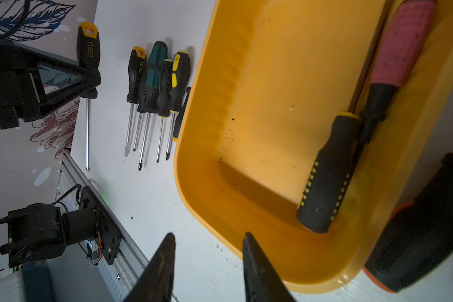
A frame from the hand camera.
1. how far left right up down to get on the black-handled screwdriver at pixel (137, 57)
Left 0.120 metres, up 0.063 metres
2. Find the distance between the black-handled screwdriver at pixel (137, 57) and the camera.
Approximately 0.315 metres
